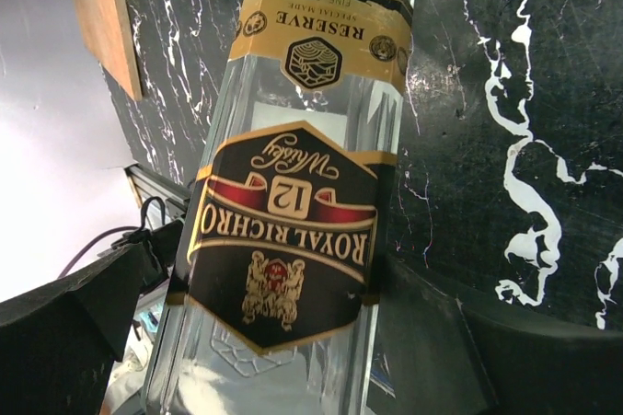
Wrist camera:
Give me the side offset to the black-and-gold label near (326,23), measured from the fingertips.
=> Best guess: 2.4 centimetres to the right.
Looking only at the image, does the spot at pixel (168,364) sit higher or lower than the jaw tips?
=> The spot at pixel (168,364) is lower in the image.
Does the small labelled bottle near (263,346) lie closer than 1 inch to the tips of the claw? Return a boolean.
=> False
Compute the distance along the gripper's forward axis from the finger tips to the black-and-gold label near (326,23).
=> 4.5 centimetres in the pointing direction.
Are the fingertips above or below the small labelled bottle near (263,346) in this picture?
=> The fingertips appear above the small labelled bottle near (263,346) in the picture.
